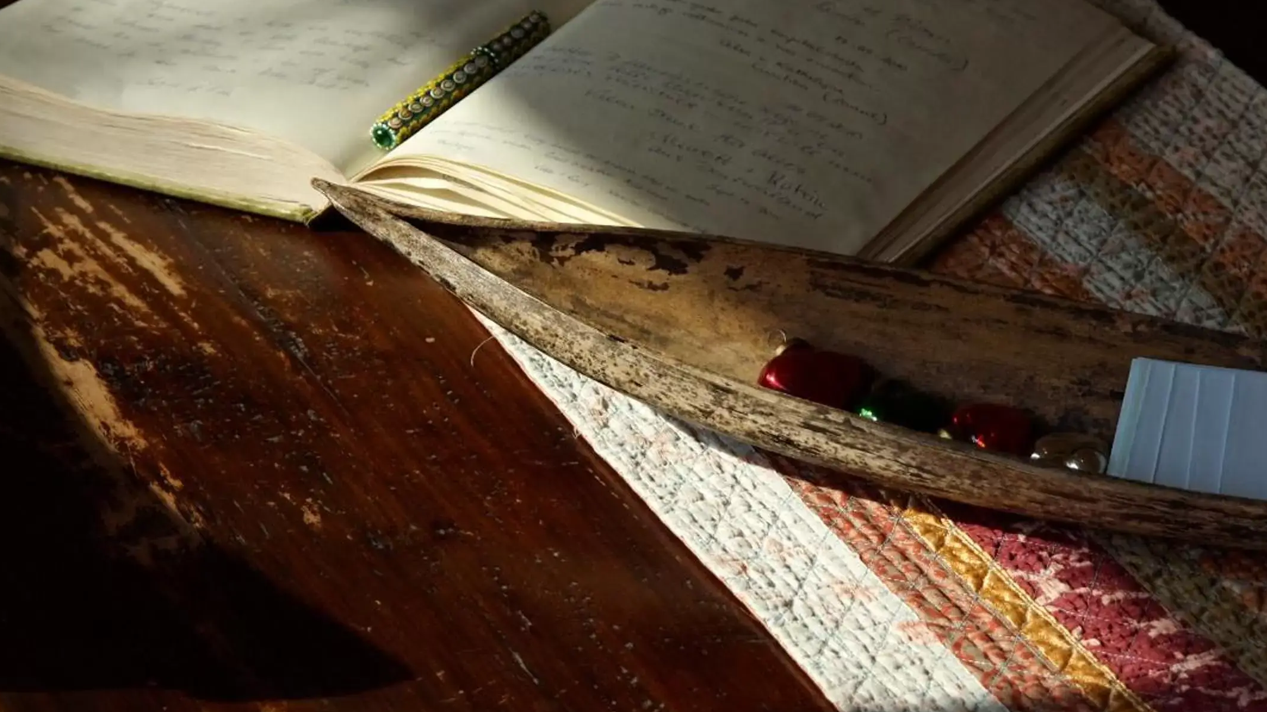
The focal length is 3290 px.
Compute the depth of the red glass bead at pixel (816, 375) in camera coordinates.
Seen from the camera, the red glass bead at pixel (816, 375) lies at a depth of 110.5 cm.
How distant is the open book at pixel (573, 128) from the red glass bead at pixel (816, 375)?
The direct distance between the red glass bead at pixel (816, 375) and the open book at pixel (573, 128) works out to 14.8 cm.
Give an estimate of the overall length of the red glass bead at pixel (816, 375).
Along its longest axis, the red glass bead at pixel (816, 375) measures 3.7 cm.
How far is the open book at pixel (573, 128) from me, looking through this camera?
Relative to the camera, the open book at pixel (573, 128) sits at a depth of 119.3 cm.
